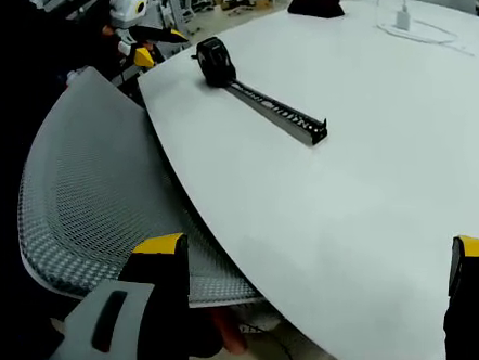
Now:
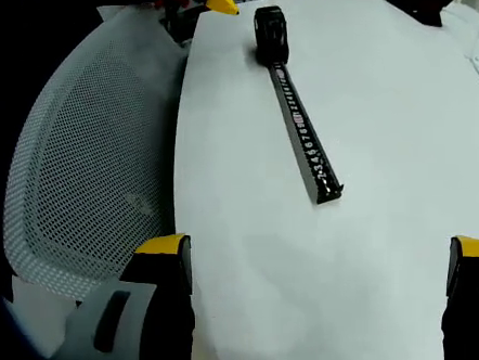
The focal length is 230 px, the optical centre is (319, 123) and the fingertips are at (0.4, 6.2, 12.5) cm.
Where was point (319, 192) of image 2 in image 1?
[311, 135]
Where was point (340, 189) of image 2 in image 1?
[324, 126]
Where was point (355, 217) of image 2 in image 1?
[345, 149]
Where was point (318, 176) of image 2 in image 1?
[304, 126]
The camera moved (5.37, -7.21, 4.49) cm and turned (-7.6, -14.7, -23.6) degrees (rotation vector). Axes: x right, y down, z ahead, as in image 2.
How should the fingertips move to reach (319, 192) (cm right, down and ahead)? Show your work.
In image 1: (311, 135)
Lens distortion: small
Corrected for the turn = (311, 135) rotated by (7.6, 14.7, 23.6) degrees = (371, 113)
Disparity in y = 113 − 192 = -79 px
Pixels from centre = 113 − 123 = -10 px
Depth = (focal length × move down − pixels from centre × move ahead) ÷ disparity = (230 × (-7.21) − (-10) × 4.49) ÷ (-79) = (-1658.3 − (-44.9)) ÷ (-79) = -1613.4 ÷ (-79) = 20.4 cm
Right of the camera ≈ -0.1 cm
Down from the camera ≈ 6.4 cm
From the fingertips = (right, down, depth) − fingertips = (-0.1, 6.4, 20.4) − (0.4, 6.2, 12.5) = (-0.5, 0.2, 7.9) cm
Is that point where the fingertips would close? no
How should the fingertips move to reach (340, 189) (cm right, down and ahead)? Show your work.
In image 1: (324, 126)
Lens distortion: small
Corrected for the turn = (324, 126) rotated by (7.6, 14.7, 23.6) degrees = (388, 110)
Disparity in y = 110 − 189 = -79 px
Pixels from centre = 110 − 123 = -13 px
Depth = (focal length × move down − pixels from centre × move ahead) ÷ disparity = (230 × (-7.21) − (-13) × 4.49) ÷ (-79) = (-1658.3 − (-58.37)) ÷ (-79) = -1599.93 ÷ (-79) = 20.3 cm
Right of the camera ≈ 1.9 cm
Down from the camera ≈ 6.0 cm
From the fingertips = (right, down, depth) − fingertips = (1.9, 6.0, 20.3) − (0.4, 6.2, 12.5) = (1.5, -0.2, 7.8) cm
Is that point where the fingertips would close? no
